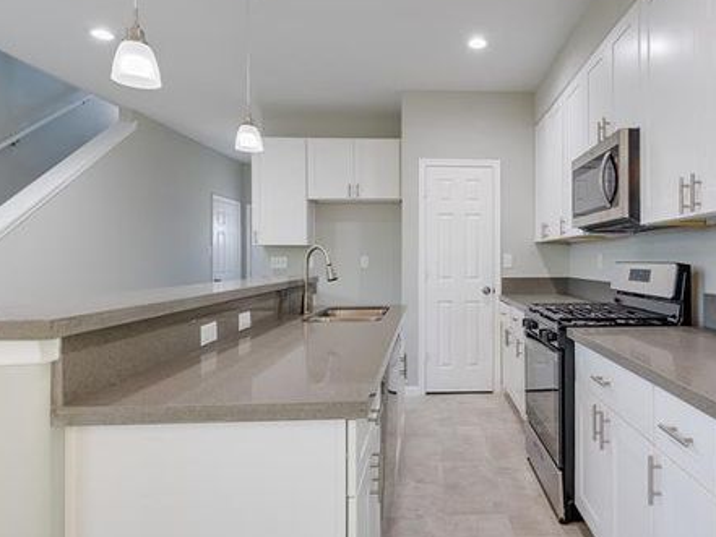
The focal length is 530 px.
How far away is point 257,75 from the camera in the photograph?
4596 mm

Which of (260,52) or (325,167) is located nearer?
(260,52)

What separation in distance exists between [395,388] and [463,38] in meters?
2.42

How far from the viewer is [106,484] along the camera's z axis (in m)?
1.35

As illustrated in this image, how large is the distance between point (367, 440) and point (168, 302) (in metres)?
0.75

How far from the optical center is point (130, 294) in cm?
202

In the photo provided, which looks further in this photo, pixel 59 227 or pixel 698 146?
pixel 59 227

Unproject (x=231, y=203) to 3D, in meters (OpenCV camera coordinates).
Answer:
(-1.82, -1.02, 8.46)

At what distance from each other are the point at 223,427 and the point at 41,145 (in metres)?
5.88

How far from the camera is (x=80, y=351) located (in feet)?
4.63

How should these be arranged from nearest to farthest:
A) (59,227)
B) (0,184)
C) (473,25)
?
(473,25) → (59,227) → (0,184)

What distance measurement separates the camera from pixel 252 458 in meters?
1.31

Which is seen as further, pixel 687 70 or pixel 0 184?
pixel 0 184

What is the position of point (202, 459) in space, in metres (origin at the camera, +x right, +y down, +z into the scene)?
(-0.34, 0.44, 1.32)

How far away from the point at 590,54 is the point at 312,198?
2.97 m

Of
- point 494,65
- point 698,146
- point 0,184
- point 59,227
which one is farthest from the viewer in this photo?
point 0,184

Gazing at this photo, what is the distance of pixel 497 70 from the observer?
4.12m

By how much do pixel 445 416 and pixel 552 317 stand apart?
187 cm

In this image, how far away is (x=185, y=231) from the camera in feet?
23.2

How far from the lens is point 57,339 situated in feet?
4.33

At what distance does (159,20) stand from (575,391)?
3.44 m

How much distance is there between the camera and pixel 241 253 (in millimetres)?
8847

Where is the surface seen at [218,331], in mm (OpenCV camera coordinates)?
(-526, 247, 2235)
